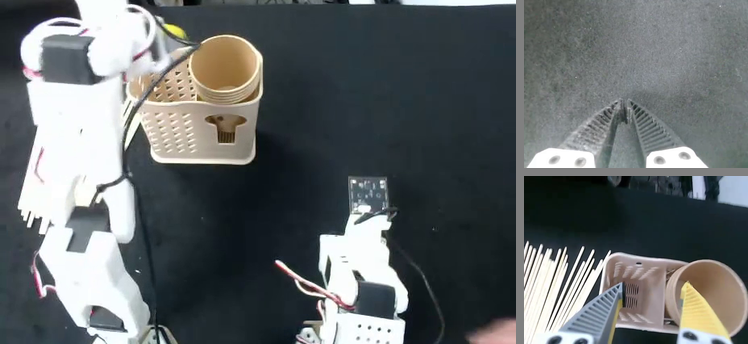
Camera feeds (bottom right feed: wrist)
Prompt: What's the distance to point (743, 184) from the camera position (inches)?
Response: 34.7

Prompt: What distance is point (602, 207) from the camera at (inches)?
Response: 14.5

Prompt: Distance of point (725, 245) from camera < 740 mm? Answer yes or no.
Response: yes

